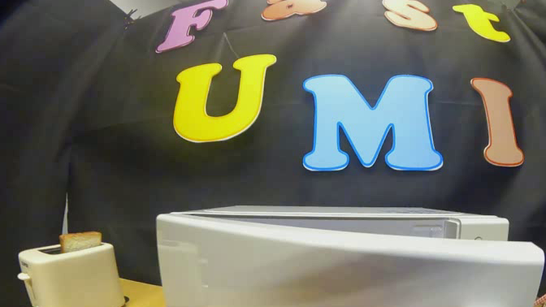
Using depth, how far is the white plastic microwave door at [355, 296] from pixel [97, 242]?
52 cm.

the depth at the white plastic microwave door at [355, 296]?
11 cm.

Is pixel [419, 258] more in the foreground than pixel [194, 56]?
Yes.

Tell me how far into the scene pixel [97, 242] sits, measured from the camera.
43 cm.

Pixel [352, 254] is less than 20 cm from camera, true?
Yes.

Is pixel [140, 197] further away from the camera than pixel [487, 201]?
Yes.

